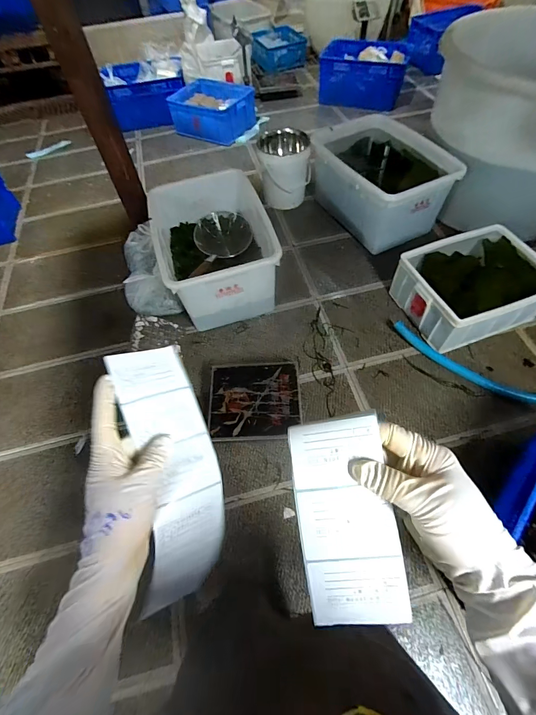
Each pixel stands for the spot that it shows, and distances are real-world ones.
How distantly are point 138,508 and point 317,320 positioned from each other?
1.375 metres

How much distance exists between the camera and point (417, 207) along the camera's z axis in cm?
162.8

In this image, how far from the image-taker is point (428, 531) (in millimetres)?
226

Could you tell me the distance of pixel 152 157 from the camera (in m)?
2.346

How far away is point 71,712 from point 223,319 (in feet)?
4.466

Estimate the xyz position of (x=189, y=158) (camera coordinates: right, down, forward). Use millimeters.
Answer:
(-541, -1380, 2315)

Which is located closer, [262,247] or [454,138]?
[262,247]

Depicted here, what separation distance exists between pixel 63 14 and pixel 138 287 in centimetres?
96.4

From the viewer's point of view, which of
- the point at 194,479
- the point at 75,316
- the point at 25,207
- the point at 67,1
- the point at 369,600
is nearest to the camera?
the point at 369,600

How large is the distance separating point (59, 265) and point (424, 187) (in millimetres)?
1882

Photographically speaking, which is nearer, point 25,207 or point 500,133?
point 500,133

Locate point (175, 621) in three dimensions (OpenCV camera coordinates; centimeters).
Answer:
(-27.9, 79.0, 100.3)

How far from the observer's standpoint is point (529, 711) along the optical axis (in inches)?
7.99

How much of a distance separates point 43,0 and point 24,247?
4.146ft

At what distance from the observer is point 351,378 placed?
1415mm

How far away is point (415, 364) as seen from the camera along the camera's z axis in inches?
56.58

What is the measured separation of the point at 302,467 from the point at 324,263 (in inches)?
65.16

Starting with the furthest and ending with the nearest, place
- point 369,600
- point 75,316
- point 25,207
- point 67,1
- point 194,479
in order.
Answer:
point 25,207, point 75,316, point 67,1, point 194,479, point 369,600

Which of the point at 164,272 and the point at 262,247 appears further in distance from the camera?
the point at 262,247

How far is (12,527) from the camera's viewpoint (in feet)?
4.140

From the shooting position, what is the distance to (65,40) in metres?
1.205

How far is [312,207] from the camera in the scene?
1936mm

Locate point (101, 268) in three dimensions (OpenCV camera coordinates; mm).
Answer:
(-921, -491, 1846)
